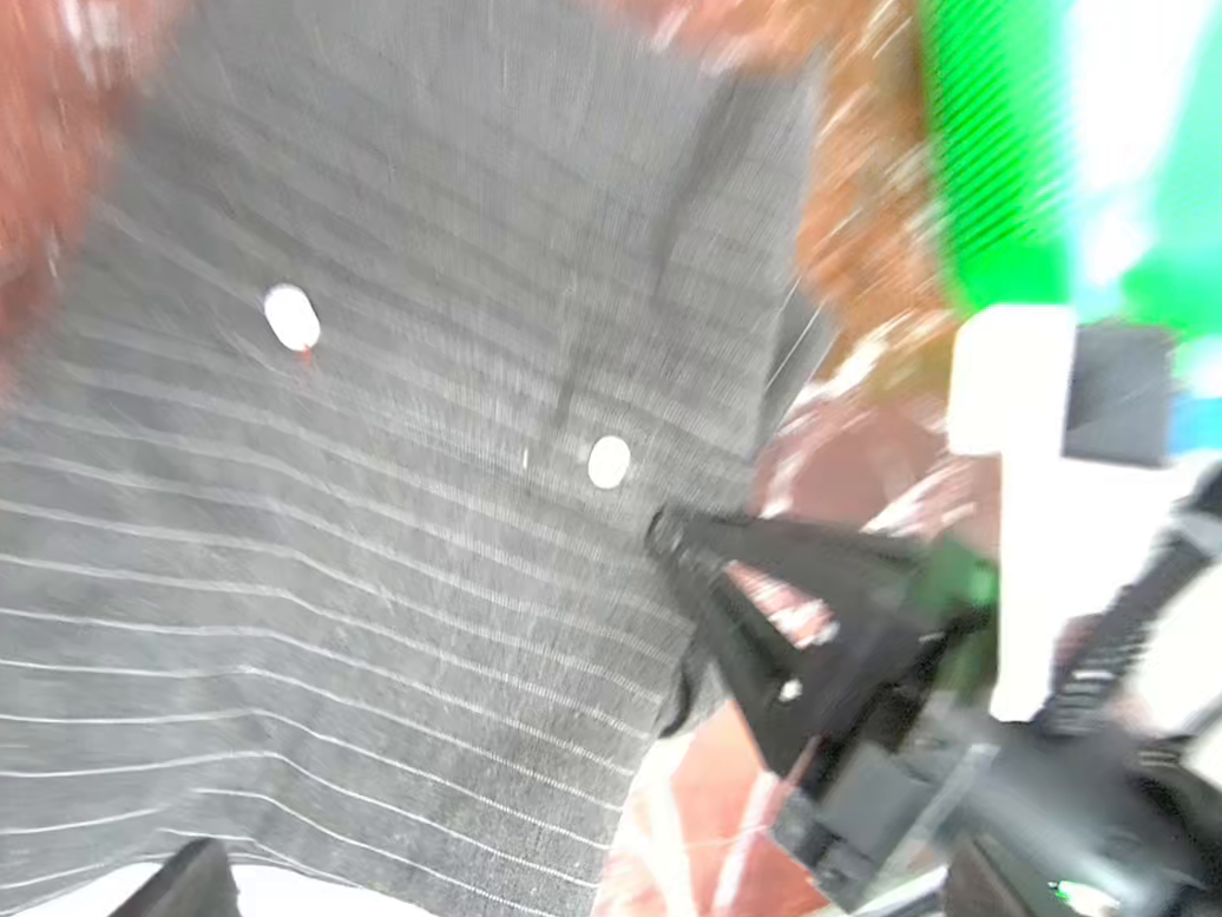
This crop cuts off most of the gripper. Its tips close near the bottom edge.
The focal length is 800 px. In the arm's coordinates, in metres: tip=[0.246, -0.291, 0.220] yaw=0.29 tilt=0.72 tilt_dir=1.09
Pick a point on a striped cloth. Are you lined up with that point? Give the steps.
Striped cloth: pixel (315, 626)
Going straight down, the gripper lands at: (276, 626)
Gap right in the picture ≈ 0.011 m
Gap up in the picture ≈ -0.001 m
Picture right, in the arm's axes = (cos(yaw), sin(yaw)) = (cos(0.29), sin(0.29)) = (0.958, 0.286)
Picture up, in the arm's axes = (-sin(yaw), cos(yaw)) = (-0.286, 0.958)
Move = gap right · picture right + gap up · picture up = 0.011 · (0.958, 0.286) + (-0.001) · (-0.286, 0.958) = (0.011, 0.002) m
Goal = tip + move = (0.246, -0.291) + (0.011, 0.002) = (0.257, -0.289) m
Length of the move = √(0.011² + 0.002²) = 0.011 m
Lined up (within 0.02 m)? 0.011 < 0.02, so yes
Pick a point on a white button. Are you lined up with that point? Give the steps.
White button: pixel (606, 463)
Going straight down, the gripper lands at: (276, 626)
Gap right in the picture ≈ 0.104 m
Gap up in the picture ≈ 0.046 m
Picture right, in the arm's axes = (cos(yaw), sin(yaw)) = (cos(0.29), sin(0.29)) = (0.958, 0.286)
Picture up, in the arm's axes = (-sin(yaw), cos(yaw)) = (-0.286, 0.958)
Move = gap right · picture right + gap up · picture up = 0.104 · (0.958, 0.286) + 0.046 · (-0.286, 0.958) = (0.086, 0.074) m
Goal = tip + move = (0.246, -0.291) + (0.086, 0.074) = (0.332, -0.217) m
Length of the move = √(0.086² + 0.074²) = 0.113 m
Lined up (within 0.02 m)? 0.113 ≥ 0.02, so no
